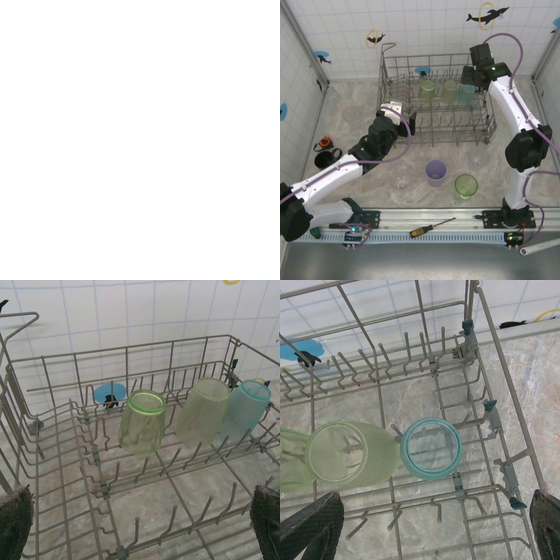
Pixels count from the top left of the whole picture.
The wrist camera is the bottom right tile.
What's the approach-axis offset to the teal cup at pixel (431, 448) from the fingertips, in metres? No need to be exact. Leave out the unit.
0.11

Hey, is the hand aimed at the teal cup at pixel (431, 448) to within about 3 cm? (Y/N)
N

